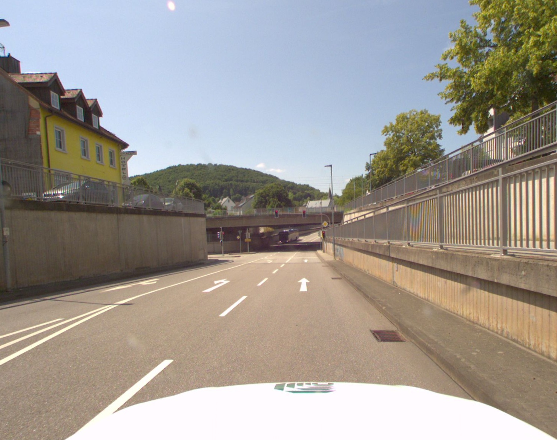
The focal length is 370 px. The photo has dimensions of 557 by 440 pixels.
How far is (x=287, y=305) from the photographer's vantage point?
350 inches

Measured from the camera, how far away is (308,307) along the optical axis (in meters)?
8.56

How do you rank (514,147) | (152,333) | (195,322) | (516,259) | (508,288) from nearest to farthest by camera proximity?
1. (516,259)
2. (508,288)
3. (152,333)
4. (195,322)
5. (514,147)

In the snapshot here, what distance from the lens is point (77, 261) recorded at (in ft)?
53.2

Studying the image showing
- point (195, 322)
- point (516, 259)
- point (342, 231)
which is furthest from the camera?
point (342, 231)

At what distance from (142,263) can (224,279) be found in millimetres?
8117

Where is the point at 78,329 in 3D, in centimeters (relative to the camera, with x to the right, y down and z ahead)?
(-364, 200, 683)

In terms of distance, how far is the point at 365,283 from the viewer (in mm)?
12084

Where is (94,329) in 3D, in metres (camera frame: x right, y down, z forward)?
(-3.34, 2.00, 6.81)

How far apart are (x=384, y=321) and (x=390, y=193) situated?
70.2 ft

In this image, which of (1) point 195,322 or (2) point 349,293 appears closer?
(1) point 195,322

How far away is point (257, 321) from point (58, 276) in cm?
1144

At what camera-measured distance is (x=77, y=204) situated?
1634 centimetres

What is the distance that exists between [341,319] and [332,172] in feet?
84.1

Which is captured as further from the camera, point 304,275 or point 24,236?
point 304,275

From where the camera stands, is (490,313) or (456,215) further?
(456,215)

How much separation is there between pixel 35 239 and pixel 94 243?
12.1 feet

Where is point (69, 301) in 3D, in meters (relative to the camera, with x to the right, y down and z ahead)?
(-5.84, 2.29, 10.54)

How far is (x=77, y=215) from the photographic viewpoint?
16.5m

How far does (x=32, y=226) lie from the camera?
13.8 m

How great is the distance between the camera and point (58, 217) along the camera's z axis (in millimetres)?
15265

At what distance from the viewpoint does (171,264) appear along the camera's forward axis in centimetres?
2713

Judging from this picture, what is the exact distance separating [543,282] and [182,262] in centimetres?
2776
